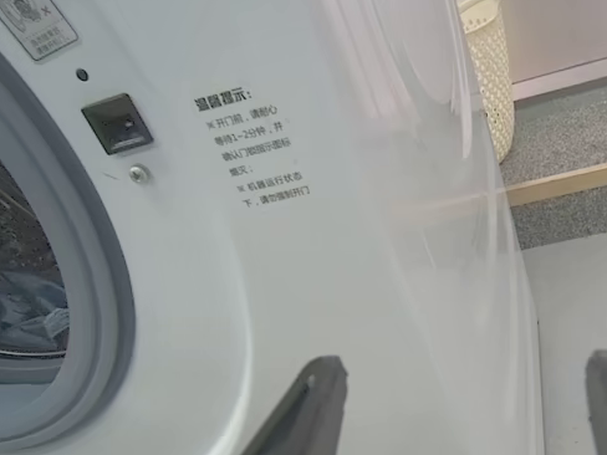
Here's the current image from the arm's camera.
Query: How far does the spot at pixel <525, 296> lie from the point of view of this shot?
Result: Around 28.0 inches.
Query: How far does the spot at pixel <601, 378> lie from the point of view of this shot?
Result: Around 3.7 inches.
Query: How far does the spot at pixel <162, 209> lie from the point of view of this shot?
Result: Around 12.0 inches.
Query: How far does the spot at pixel <97, 374> lie from the point of view of this shot?
Result: Around 15.0 inches.
Query: How far does the spot at pixel <389, 354> lie from the point of view of this shot?
Result: Around 11.7 inches.
Query: How far does the spot at pixel <389, 206> lie from the point of view of this shot?
Result: Around 10.8 inches.
